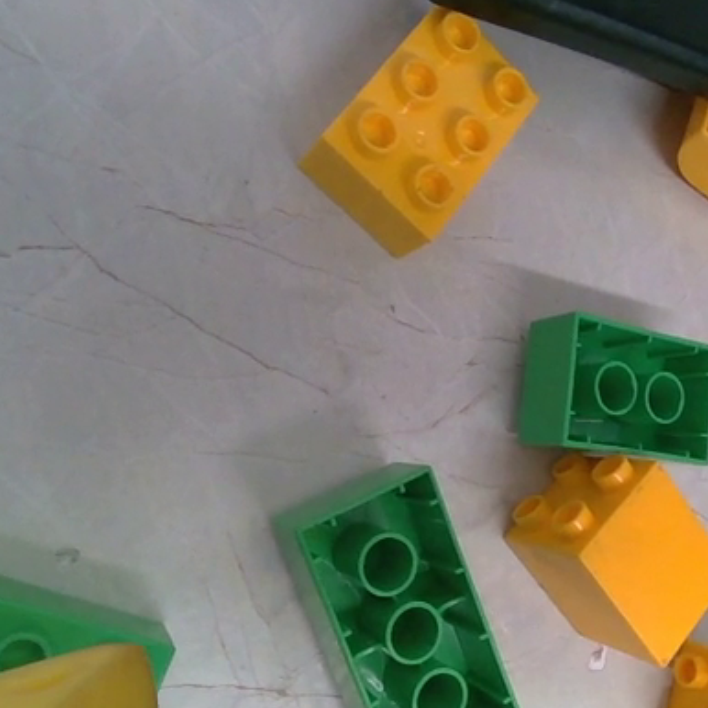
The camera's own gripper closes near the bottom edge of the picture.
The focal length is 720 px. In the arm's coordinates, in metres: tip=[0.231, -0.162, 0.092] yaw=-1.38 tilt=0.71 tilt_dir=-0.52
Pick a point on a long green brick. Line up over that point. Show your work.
Long green brick: at (406, 633)
Going straight down, the gripper lands at: (293, 602)
Error right in the picture ≈ 0.024 m
Error up in the picture ≈ -0.009 m
Picture right, in the arm's axes = (cos(yaw), sin(yaw)) = (cos(-1.38), sin(-1.38)) = (0.190, -0.982)
Picture up, in the arm's axes = (-sin(yaw), cos(yaw)) = (0.982, 0.190)
Move = error right × picture right + error up × picture up = 0.024 × (0.190, -0.982) + (-0.009) × (0.982, 0.190) = (-0.004, -0.025) m
New position = tip + move = (0.231, -0.162) + (-0.004, -0.025) = (0.227, -0.187) m
Distance to move = √((-0.004)² + (-0.025)²) = 0.025 m
Lined up before moving (within 0.02 m)? 0.025 ≥ 0.02, so no
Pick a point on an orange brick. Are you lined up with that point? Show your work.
Orange brick: at (620, 549)
Going straight down, the gripper lands at: (293, 602)
Error right in the picture ≈ 0.069 m
Error up in the picture ≈ 0.008 m
Picture right, in the arm's axes = (cos(yaw), sin(yaw)) = (cos(-1.38), sin(-1.38)) = (0.190, -0.982)
Picture up, in the arm's axes = (-sin(yaw), cos(yaw)) = (0.982, 0.190)
Move = error right × picture right + error up × picture up = 0.069 × (0.190, -0.982) + 0.008 × (0.982, 0.190) = (0.021, -0.066) m
New position = tip + move = (0.231, -0.162) + (0.021, -0.066) = (0.252, -0.228) m
Distance to move = √(0.021² + (-0.066)²) = 0.069 m
Lined up (within 0.02 m)? 0.069 ≥ 0.02, so no
